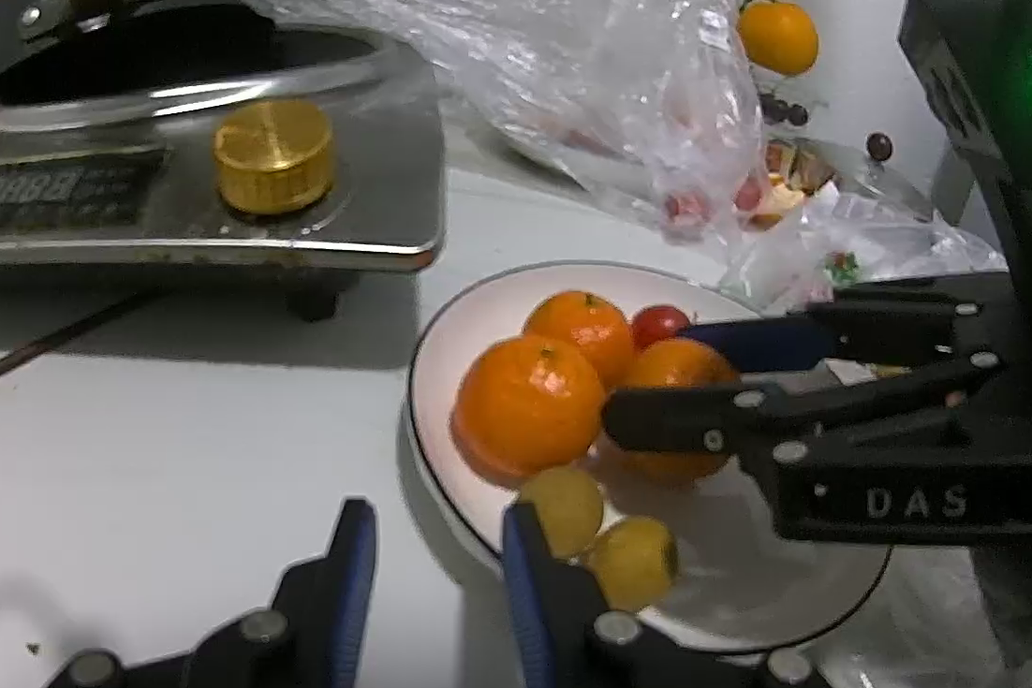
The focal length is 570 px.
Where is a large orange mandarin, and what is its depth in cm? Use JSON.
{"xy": [527, 411], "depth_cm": 15.7}
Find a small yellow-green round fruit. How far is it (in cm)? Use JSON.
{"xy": [568, 500], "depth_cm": 14.6}
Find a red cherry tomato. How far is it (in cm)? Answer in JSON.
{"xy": [657, 323], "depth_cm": 21.7}
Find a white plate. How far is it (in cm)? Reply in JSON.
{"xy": [751, 589], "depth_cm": 14.7}
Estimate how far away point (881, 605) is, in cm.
14.5
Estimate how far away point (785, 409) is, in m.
0.108
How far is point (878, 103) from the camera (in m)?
0.603
